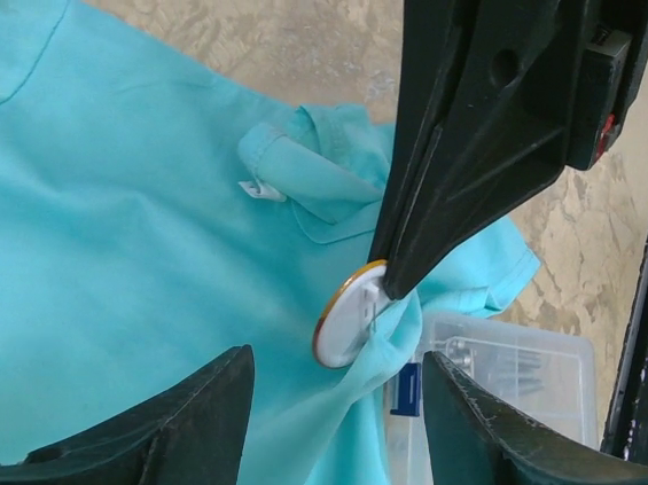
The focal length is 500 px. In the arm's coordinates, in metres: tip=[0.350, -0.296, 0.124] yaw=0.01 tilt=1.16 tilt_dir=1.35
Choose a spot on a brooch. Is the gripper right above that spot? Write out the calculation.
Brooch: pixel (351, 327)
Going straight down, the gripper lands at: (314, 363)
Gap right in the picture ~ 0.012 m
Gap up in the picture ~ 0.013 m
Picture right, in the arm's axes = (cos(yaw), sin(yaw)) = (cos(0.01), sin(0.01)) = (1.000, 0.010)
Picture up, in the arm's axes = (-sin(yaw), cos(yaw)) = (-0.010, 1.000)
Move = gap right * picture right + gap up * picture up = 0.012 * (1.000, 0.010) + 0.013 * (-0.010, 1.000) = (0.012, 0.013) m
Goal = tip + move = (0.350, -0.296) + (0.012, 0.013) = (0.362, -0.283) m
Distance to move = sqrt(0.012**2 + 0.013**2) = 0.018 m
Lined up (within 0.02 m)? 0.018 < 0.02, so yes
